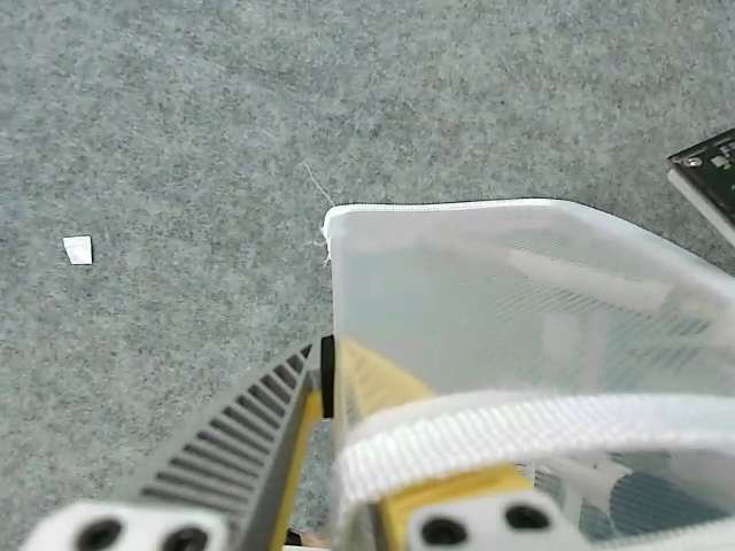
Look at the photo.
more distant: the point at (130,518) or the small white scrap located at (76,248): small white scrap located at (76,248)
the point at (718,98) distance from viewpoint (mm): 271
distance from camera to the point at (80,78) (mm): 256
